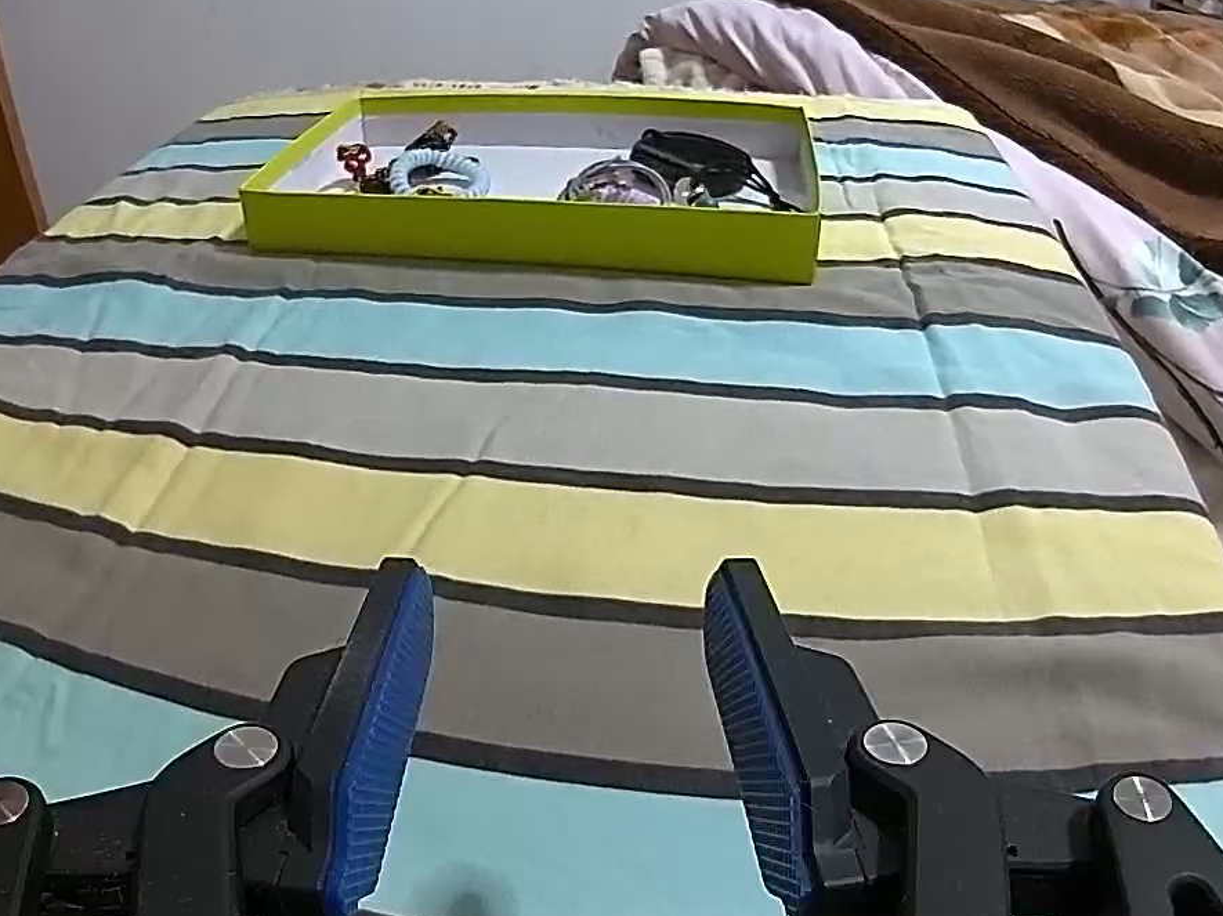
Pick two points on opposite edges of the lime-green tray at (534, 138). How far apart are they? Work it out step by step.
True size ~ 29.4 cm
Edges: (267, 161), (818, 194)
Size in pixels = sqrt((818 - 267)**2 + (194 - 161)**2) = 552 px
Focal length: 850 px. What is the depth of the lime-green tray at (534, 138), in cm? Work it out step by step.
Depth = focal length * true size / size in pixels = 850 * 29.4 / 552 = 45.3 cm
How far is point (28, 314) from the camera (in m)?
0.370
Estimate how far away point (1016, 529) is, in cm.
23.3
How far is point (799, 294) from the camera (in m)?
0.347
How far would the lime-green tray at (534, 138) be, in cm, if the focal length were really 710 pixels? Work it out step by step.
Depth = focal length * true size / size in pixels = 710 * 29.4 / 552 = 37.8 cm
